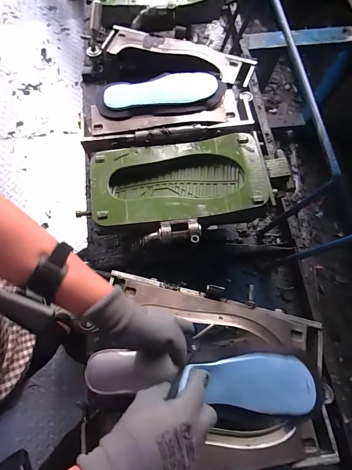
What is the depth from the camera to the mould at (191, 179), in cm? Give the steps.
Edge pixels: (89, 197), (269, 174)
Physical span across the line of sight ≈ 36.4 cm
Apparent span = √((269 - 89)² + (197 - 174)²) = 181 px
Focal length ≈ 280 px
Distance from the camera = focal length × physical span / apparent span = 280 × 36.4 / 181 = 56.3 cm
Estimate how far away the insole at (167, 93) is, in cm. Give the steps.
Edge pixels: (102, 96), (218, 86)
Physical span across the line of sight ≈ 25.1 cm
Apparent span = √((218 - 102)² + (96 - 86)²) = 116 px
Distance from the camera = focal length × physical span / apparent span = 280 × 25.1 / 116 = 60.6 cm
